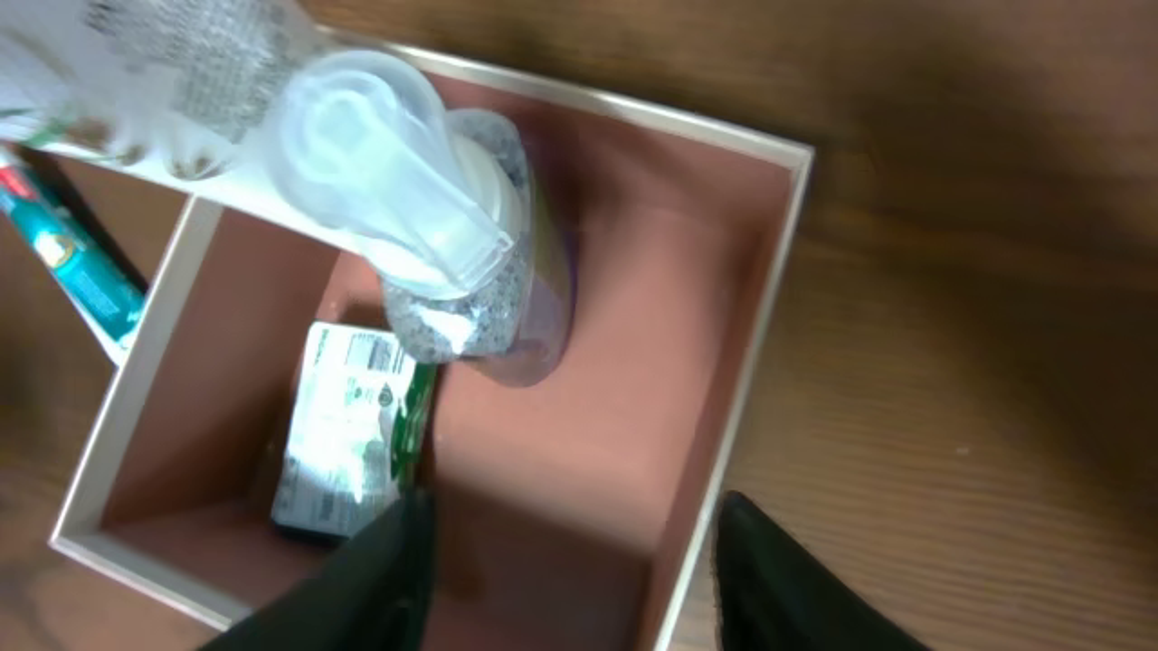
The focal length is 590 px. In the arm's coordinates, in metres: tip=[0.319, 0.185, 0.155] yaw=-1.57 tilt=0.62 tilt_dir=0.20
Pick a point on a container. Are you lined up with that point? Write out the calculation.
Container: at (581, 460)
Where the gripper would land, going straight down: (630, 471)
Gap right in the picture ≈ -0.020 m
Gap up in the picture ≈ 0.005 m
Picture right, in the arm's axes = (cos(yaw), sin(yaw)) = (cos(-1.57), sin(-1.57)) = (0.001, -1.000)
Picture up, in the arm's axes = (-sin(yaw), cos(yaw)) = (1.000, 0.001)
Move = gap right * picture right + gap up * picture up = -0.020 * (0.001, -1.000) + 0.005 * (1.000, 0.001) = (0.005, 0.020) m
New position = tip + move = (0.319, 0.185) + (0.005, 0.020) = (0.324, 0.205) m
Distance to move = sqrt(0.005^2 + 0.020^2) = 0.021 m
Lined up (within 0.02 m)? 0.021 >= 0.02, so no
